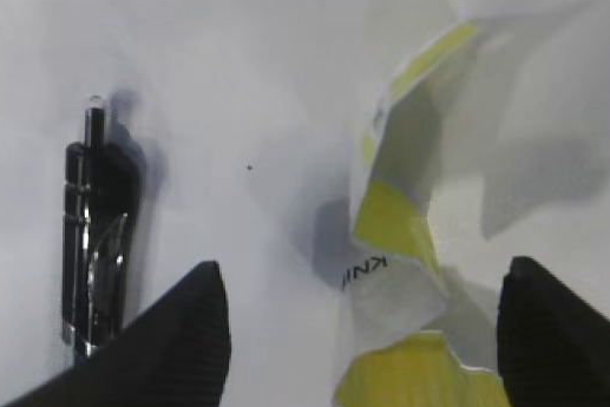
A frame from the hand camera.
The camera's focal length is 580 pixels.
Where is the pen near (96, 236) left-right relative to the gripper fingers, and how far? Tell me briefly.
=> To be in line with the pen near (96, 236), the fingertips should slide 6.0 cm left.
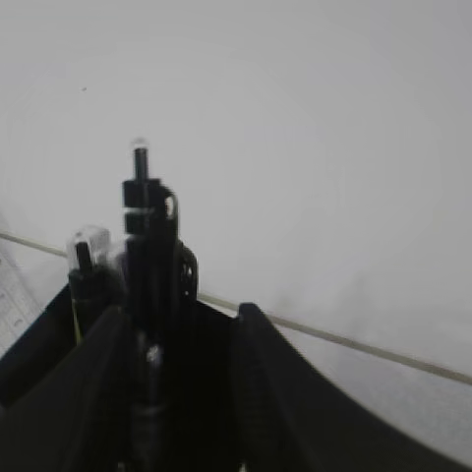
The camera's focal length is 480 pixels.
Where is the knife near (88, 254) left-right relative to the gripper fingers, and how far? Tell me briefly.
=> To be in line with the knife near (88, 254), the fingertips should slide 2.7 cm left.
